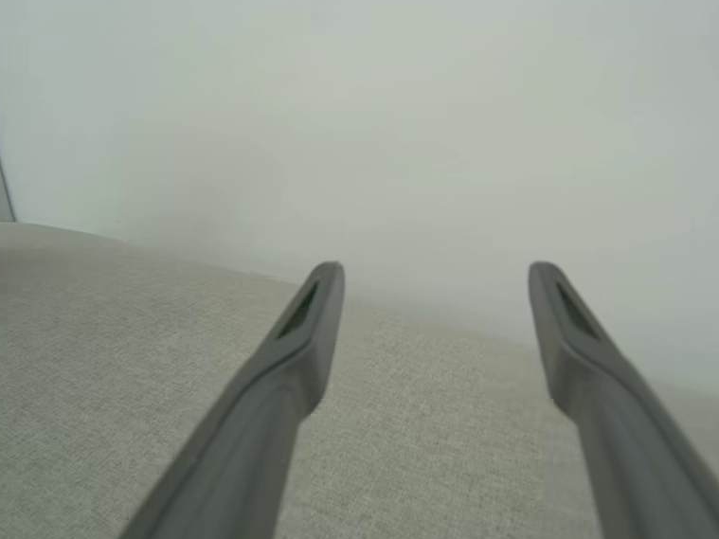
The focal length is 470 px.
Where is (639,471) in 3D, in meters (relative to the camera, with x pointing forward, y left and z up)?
(0.057, -0.037, -0.027)

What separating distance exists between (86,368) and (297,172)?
0.361 meters

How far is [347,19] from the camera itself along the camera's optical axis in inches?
20.26

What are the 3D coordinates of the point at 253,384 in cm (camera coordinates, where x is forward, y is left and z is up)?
(8.3, 1.8, -1.9)

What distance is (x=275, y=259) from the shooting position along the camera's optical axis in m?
0.677

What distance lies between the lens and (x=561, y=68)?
0.427 m

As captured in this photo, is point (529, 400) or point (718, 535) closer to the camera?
point (718, 535)

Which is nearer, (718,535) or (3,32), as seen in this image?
(718,535)

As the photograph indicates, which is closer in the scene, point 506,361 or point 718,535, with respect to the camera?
point 718,535

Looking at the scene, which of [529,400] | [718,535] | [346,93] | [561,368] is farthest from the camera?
[346,93]

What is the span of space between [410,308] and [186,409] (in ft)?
1.169

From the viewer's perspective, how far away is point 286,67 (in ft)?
1.867

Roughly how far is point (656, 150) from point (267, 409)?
1.549ft

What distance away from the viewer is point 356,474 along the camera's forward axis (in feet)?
0.796

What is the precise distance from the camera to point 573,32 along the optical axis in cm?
41.2

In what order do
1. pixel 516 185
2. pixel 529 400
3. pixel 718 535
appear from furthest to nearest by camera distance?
pixel 516 185 → pixel 529 400 → pixel 718 535

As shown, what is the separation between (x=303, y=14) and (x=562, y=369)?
56.5 centimetres

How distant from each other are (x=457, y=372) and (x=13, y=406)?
0.267 meters

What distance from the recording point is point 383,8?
49.1 cm

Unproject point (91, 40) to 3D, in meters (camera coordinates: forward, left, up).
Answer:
(0.698, 0.385, 0.332)

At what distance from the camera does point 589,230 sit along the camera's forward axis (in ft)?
1.527

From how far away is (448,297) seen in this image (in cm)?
57.0

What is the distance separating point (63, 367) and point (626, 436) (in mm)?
343
